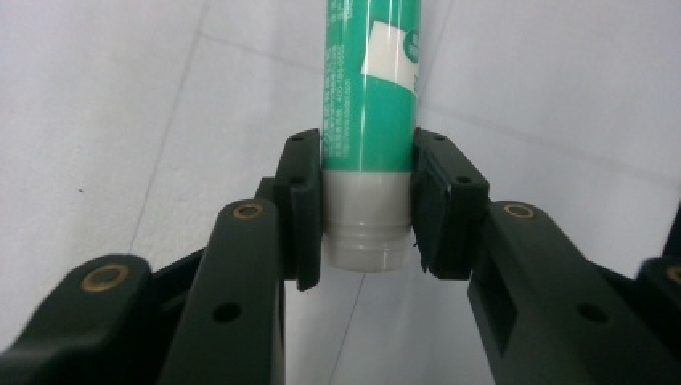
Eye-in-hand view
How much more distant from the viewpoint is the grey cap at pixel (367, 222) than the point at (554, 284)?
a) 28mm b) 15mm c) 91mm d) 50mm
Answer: a
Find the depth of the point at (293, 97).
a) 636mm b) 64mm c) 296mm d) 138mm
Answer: d
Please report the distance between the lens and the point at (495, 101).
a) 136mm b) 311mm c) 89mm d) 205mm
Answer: a
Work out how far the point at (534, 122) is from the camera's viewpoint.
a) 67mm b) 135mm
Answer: b
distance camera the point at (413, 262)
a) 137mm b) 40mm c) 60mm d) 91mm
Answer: a
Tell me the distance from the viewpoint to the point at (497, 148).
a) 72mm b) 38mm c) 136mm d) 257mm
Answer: c
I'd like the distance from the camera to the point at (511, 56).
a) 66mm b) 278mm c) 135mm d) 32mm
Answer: c
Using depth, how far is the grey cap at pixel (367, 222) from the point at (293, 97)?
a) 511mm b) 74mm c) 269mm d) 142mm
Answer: b
